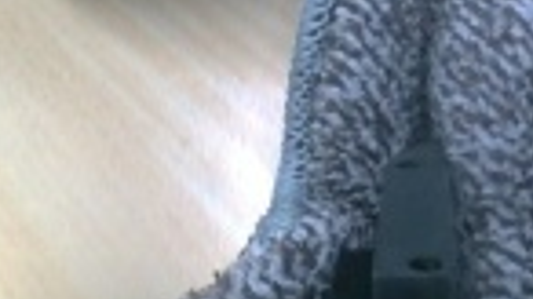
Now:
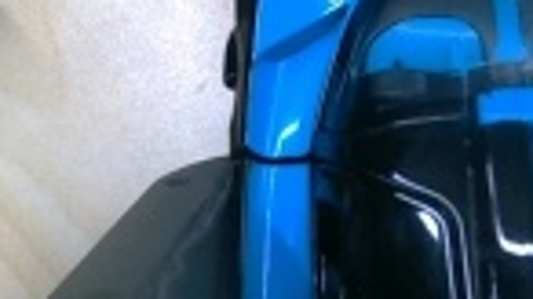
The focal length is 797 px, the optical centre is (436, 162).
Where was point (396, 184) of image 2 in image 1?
out of view
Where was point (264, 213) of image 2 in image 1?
out of view
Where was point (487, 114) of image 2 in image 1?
out of view
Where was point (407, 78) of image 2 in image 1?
out of view
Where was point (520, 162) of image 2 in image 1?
out of view
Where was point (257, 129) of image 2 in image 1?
out of view
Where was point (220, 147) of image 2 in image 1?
out of view
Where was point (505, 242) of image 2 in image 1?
out of view
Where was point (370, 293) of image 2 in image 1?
out of view
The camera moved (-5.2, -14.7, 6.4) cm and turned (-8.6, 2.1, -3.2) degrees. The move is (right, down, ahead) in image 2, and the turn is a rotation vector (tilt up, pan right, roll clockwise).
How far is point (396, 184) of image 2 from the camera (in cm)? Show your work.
Same point in image 1: out of view, so can't triangulate
Depth by eye: about 7.2 cm
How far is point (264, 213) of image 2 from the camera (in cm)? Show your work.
Same point in image 1: out of view, so can't triangulate
Depth by eye: about 7.7 cm
